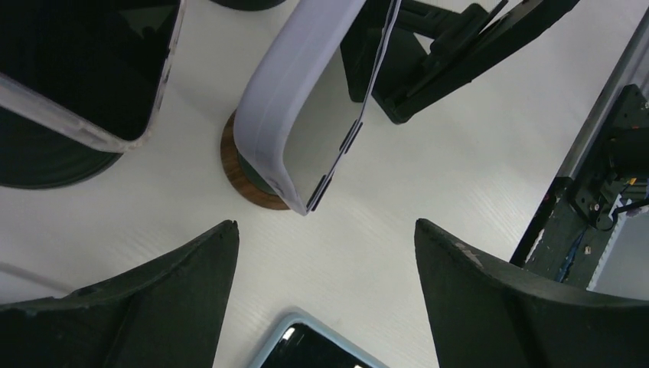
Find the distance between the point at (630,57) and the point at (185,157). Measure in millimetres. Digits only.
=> 576
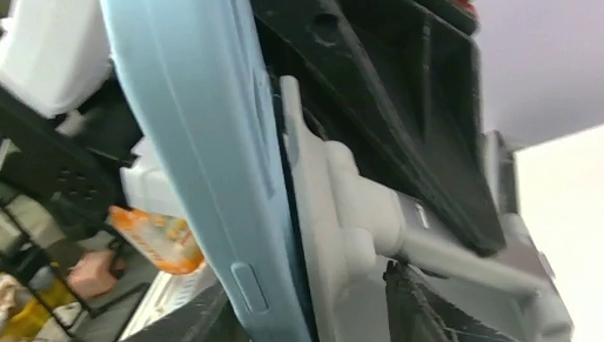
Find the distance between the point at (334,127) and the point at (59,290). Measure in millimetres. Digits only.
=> 3011
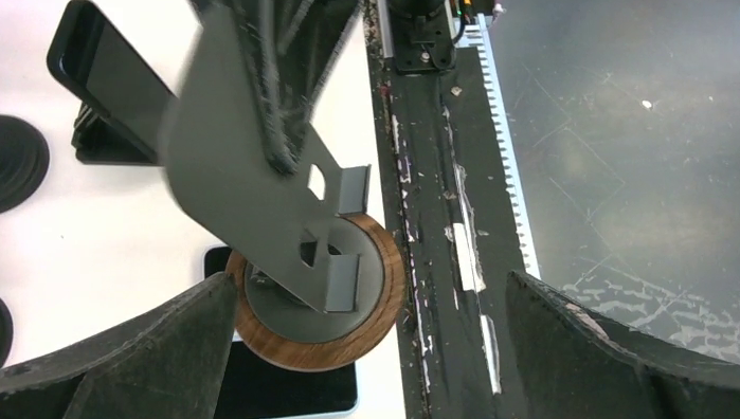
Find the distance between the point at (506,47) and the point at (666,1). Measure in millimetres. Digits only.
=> 228
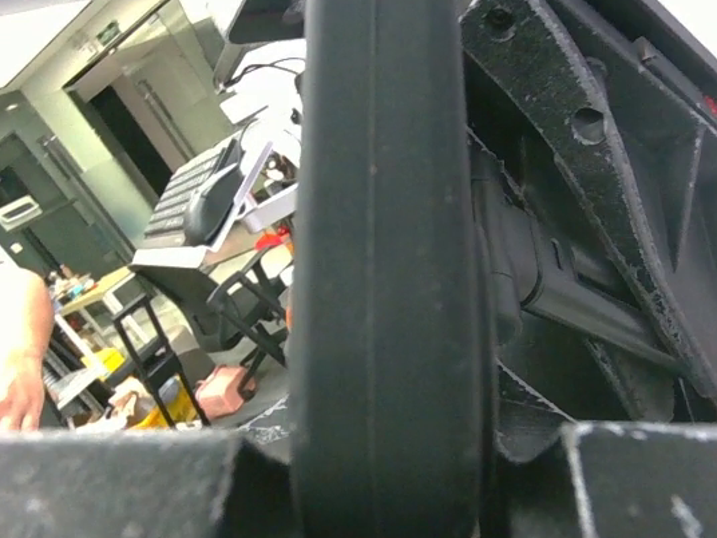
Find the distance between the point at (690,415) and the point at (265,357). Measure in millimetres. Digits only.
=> 3306
